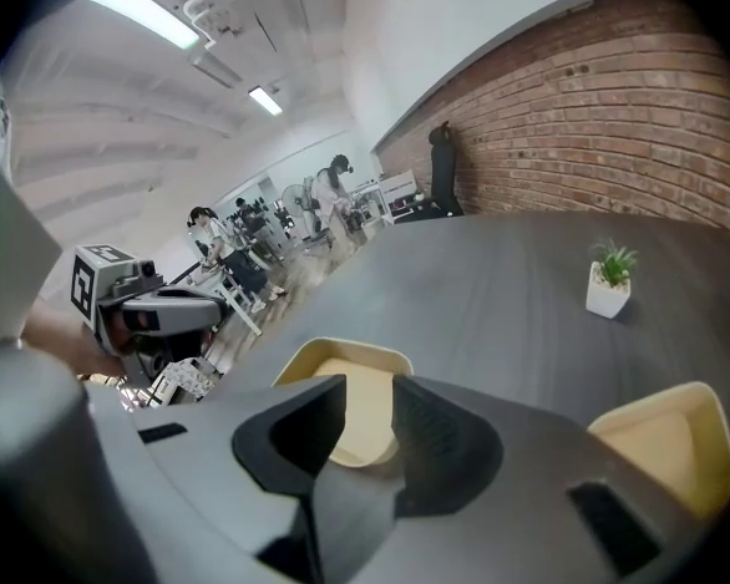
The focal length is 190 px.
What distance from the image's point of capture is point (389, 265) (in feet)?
1.45

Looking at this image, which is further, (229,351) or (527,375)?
(229,351)

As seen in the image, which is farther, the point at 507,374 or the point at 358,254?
the point at 358,254

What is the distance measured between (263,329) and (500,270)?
90.14 inches

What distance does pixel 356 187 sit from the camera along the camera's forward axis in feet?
13.22

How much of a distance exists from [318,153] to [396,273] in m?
4.57

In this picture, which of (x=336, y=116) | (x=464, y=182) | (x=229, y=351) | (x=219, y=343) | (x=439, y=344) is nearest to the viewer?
(x=439, y=344)

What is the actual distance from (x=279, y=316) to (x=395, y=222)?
1669 mm

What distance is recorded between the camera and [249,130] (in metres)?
3.03

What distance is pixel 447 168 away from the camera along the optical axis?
1.17 m

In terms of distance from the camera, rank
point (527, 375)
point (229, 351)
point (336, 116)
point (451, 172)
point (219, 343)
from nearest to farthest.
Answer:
1. point (527, 375)
2. point (451, 172)
3. point (229, 351)
4. point (219, 343)
5. point (336, 116)

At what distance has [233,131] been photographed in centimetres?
294.4

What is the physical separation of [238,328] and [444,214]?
2.82m

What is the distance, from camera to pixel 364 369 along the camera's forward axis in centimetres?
24.3

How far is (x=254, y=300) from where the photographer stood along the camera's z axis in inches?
105.16

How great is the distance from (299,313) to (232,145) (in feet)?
17.18

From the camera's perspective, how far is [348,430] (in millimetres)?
184

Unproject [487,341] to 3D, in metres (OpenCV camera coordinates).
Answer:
(0.146, 0.061, 0.197)

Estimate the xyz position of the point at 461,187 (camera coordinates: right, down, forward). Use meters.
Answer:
(0.856, -0.929, 1.415)

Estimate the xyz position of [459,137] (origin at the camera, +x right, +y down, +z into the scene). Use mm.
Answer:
(715, -1183, 1084)

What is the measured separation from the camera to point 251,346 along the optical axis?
1.84 m

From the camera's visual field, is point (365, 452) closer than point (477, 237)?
Yes

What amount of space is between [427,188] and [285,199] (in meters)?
3.23
